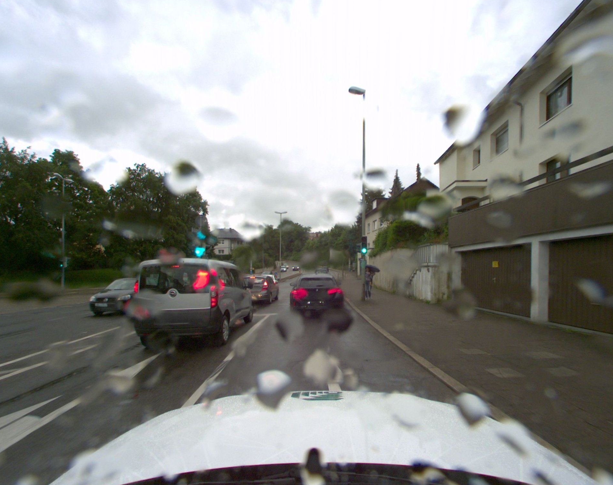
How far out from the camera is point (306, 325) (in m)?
9.05

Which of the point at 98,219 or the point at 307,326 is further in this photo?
the point at 98,219

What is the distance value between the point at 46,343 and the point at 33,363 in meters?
1.96

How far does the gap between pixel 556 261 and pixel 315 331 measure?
6590 millimetres

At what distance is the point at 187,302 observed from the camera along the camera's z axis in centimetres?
610

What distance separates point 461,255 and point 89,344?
505 inches

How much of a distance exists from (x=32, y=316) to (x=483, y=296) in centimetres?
1691

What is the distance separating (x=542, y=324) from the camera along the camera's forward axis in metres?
7.86

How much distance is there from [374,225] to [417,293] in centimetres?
2975

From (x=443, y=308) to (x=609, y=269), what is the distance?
5.12 metres

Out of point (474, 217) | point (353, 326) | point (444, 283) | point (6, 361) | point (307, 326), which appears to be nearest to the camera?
point (6, 361)

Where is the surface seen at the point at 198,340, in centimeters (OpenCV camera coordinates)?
(-207, 187, 594)

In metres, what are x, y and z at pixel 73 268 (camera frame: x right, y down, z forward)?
(-33.11, 3.75, 45.15)

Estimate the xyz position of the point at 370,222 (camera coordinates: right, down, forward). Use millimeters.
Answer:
(9275, -2646, 44865)

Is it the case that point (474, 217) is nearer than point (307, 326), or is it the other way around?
point (307, 326)

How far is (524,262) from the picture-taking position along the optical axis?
9.17 m

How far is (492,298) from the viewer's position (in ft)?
34.5

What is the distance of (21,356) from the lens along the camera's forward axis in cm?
593

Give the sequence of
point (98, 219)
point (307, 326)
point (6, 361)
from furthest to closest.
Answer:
point (98, 219), point (307, 326), point (6, 361)

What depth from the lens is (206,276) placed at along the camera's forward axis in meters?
6.17

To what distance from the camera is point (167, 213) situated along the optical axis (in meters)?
48.7

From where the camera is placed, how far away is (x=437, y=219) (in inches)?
629

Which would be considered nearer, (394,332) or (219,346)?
(219,346)
